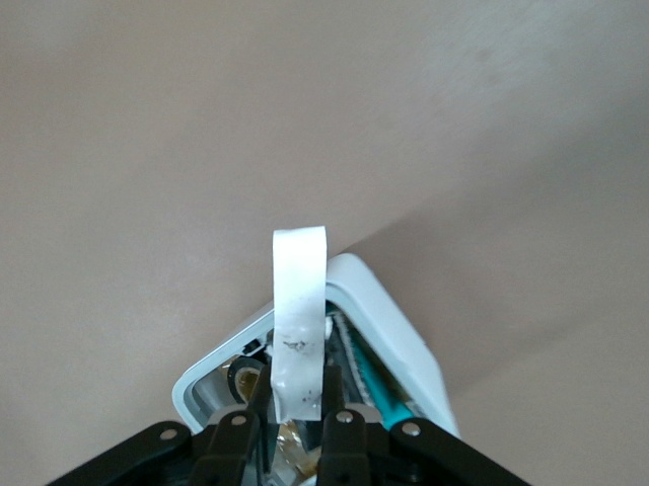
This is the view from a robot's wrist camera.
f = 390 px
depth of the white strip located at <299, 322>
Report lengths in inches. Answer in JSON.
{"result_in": 5.7}

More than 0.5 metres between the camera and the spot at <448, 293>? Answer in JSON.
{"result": false}

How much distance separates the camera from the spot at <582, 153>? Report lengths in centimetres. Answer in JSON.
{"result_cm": 29.9}

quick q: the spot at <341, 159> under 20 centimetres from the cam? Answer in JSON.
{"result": false}

